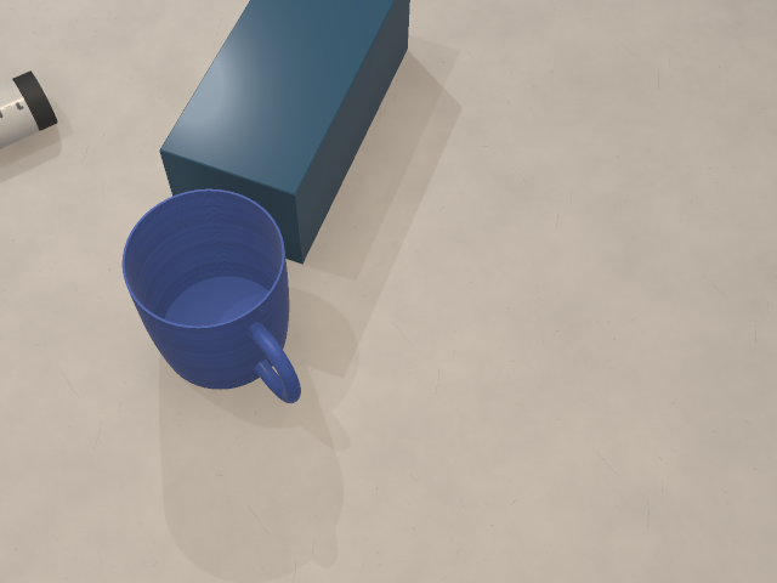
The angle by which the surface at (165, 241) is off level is 89 deg.
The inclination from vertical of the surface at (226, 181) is 0 deg.
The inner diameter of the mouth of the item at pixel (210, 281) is 9.4 cm.
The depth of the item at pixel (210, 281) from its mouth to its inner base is 9.9 cm.
